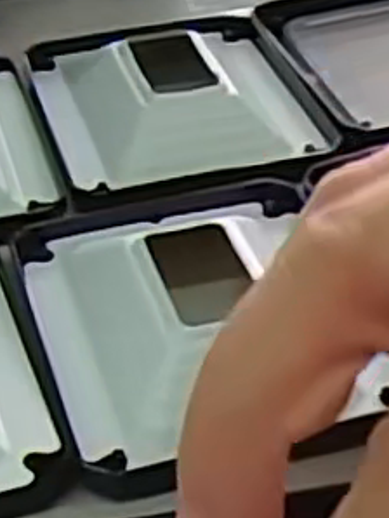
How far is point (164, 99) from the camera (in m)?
0.271
